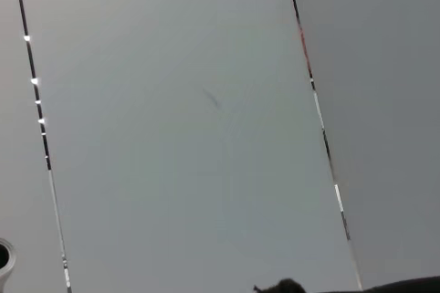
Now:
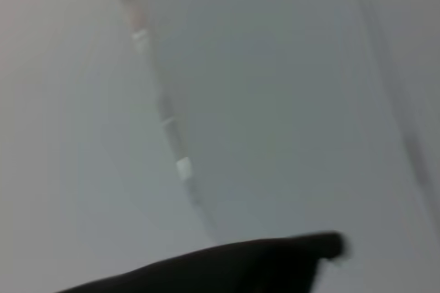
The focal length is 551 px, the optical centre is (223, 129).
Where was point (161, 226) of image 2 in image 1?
[311, 252]
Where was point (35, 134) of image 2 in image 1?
[209, 146]
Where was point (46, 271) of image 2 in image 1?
[202, 273]
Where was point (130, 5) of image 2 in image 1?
[310, 35]
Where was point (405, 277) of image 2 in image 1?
out of view
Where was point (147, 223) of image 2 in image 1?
[298, 246]
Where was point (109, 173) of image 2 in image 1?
[268, 192]
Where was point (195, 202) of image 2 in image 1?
[348, 234]
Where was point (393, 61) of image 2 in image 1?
out of view
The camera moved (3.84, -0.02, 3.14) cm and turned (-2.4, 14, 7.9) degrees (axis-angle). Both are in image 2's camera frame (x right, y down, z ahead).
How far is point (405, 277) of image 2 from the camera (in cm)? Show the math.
Match in image 1: out of view, so can't triangulate
Depth: about 52.3 cm
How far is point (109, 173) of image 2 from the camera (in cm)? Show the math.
Match in image 1: (268, 192)
Lens distortion: small
Without the rotation = (268, 192) rotated by (2.4, -14, -7.9) degrees = (140, 172)
Shift in x = 140 - 109 = 31 px
Pixels from centre = 140 - 223 = -83 px
Depth = (focal length * move right - pixels from centre * move ahead) / shift = (551 * 3.84 - (-83) * 3.14) / 31 = (2115.84 - (-260.62)) / 31 = 2376.46 / 31 = 76.7 cm
